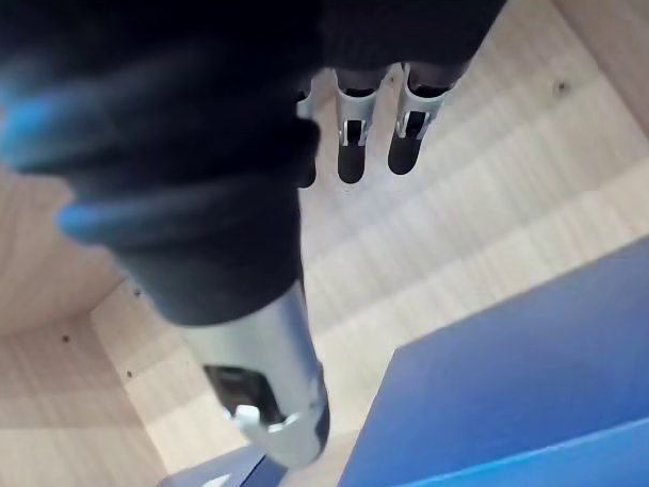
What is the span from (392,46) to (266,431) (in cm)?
8.9

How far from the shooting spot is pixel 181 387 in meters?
0.525

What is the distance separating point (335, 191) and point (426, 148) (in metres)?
0.117

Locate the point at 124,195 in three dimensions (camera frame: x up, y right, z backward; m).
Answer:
(0.007, -0.030, -0.048)

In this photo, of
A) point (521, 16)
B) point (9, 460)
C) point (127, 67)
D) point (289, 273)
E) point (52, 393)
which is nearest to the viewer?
point (127, 67)

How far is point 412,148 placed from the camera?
15.8 centimetres

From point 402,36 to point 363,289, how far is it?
35.6cm

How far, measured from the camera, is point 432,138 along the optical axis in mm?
371

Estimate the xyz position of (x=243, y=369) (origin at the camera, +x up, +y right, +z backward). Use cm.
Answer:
(-2.5, -1.6, -6.2)

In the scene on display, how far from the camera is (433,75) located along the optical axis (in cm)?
11.1

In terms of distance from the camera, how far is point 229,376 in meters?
0.063

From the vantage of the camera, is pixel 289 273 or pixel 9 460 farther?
pixel 9 460

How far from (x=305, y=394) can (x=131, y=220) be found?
4.9cm

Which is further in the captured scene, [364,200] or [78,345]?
[78,345]

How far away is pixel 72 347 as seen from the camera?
1.769 feet

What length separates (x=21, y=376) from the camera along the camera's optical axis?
46.4 centimetres

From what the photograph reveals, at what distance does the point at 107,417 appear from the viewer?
1.727ft

